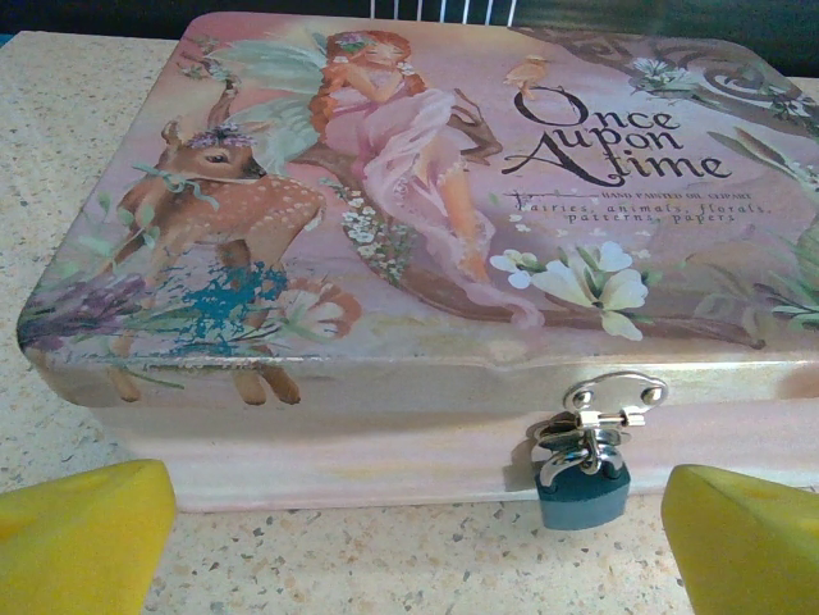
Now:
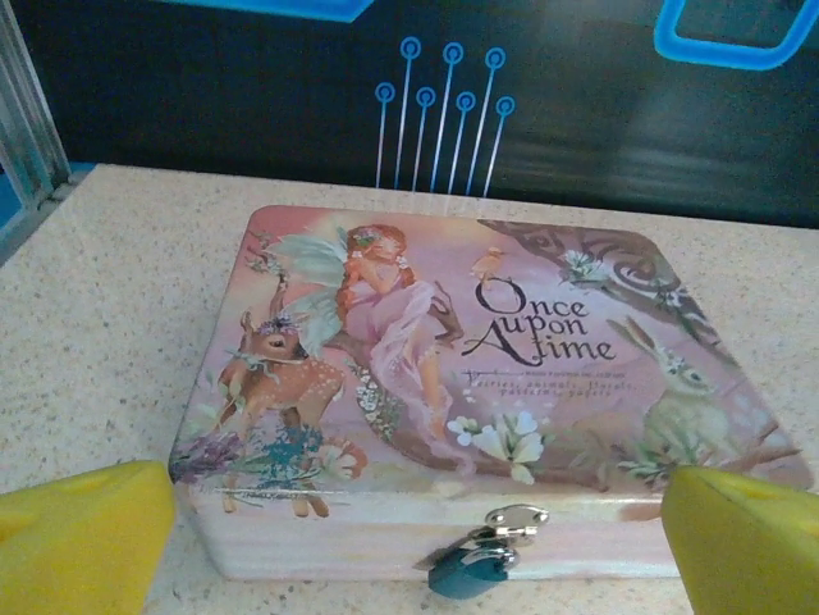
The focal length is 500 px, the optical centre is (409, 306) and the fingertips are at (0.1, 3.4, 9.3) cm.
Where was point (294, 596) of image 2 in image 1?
[275, 530]
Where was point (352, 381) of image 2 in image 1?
[336, 205]
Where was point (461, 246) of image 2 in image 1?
[488, 54]
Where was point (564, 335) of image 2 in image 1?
[651, 149]
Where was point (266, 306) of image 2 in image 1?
[204, 115]
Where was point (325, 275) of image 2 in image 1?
[294, 81]
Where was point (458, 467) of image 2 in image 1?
[515, 317]
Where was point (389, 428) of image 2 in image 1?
[397, 265]
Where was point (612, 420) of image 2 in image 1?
[746, 252]
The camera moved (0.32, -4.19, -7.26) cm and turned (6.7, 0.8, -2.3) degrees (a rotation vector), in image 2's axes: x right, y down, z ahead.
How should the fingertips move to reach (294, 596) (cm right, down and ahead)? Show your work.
In image 1: (275, 530)
Lens distortion: small
Without the rotation = (275, 530) rotated by (-6.7, -0.8, 2.3) degrees = (248, 599)
Shift in x = 248 - 294 = -46 px
Pixels from centre = 248 - 409 = -161 px
Depth = (focal length × move right - pixels from centre × move ahead) / shift = (500 × 0.32 - (-161) × (-7.26)) / (-46) = (160 - 1168.86) / (-46) = -1008.86 / (-46) = 21.9 cm
Right of the camera = (x - centre x) × depth / focal length = (294 - 409) × 21.9 / 500 = -5.0 cm
Down from the camera = (y - centre y) × depth / focal length = (596 - 306) × 21.9 / 500 = 12.7 cm
From the fingertips = (right, down, depth) - fingertips = (-5.0, 12.7, 21.9) - (0.1, 3.4, 9.3) = (-5.1, 9.3, 12.6) cm
Between the fingers? no
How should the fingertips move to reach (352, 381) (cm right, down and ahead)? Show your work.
In image 1: (336, 205)
Lens distortion: small
Without the rotation = (336, 205) rotated by (-6.7, -0.8, 2.3) degrees = (333, 262)
Shift in y = 262 - 381 = -119 px
Pixels from centre = 262 - 306 = -44 px
Depth = (focal length × move down - pixels from centre × move ahead) / shift = (500 × (-4.19) - (-44) × (-7.26)) / (-119) = (-2095 - 319.44) / (-119) = -2414.44 / (-119) = 20.3 cm
Right of the camera = (x - centre x) × depth / focal length = (352 - 409) × 20.3 / 500 = -2.3 cm
Down from the camera = (y - centre y) × depth / focal length = (381 - 306) × 20.3 / 500 = 3.0 cm
From the fingertips = (right, down, depth) - fingertips = (-2.3, 3.0, 20.3) - (0.1, 3.4, 9.3) = (-2.4, -0.4, 11.0) cm
Between the fingers? no
